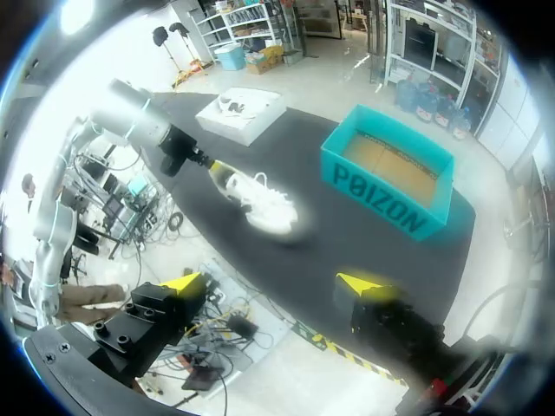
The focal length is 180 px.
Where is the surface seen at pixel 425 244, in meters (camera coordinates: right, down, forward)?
(0.490, 0.111, 0.423)

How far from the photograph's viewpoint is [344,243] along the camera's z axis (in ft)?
1.648

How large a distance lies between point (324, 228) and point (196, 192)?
521 mm

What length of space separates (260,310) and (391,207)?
3.282 feet

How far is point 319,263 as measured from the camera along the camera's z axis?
498 mm

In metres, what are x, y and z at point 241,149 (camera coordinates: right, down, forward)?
(-0.131, -0.261, 0.753)

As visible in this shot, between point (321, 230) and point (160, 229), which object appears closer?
point (321, 230)

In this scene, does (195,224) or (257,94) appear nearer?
(195,224)

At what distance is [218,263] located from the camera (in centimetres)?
128.1

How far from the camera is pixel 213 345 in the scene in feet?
2.863

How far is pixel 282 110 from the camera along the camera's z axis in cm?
78.0

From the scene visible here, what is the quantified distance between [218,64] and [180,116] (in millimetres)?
4168

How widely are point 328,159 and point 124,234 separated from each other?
2260 millimetres

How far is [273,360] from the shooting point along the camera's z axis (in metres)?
0.977

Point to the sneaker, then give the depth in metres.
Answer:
(264,204), 0.447 metres

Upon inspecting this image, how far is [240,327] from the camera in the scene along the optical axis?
1018mm

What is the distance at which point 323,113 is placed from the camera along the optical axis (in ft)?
6.114

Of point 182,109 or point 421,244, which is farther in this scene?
point 182,109
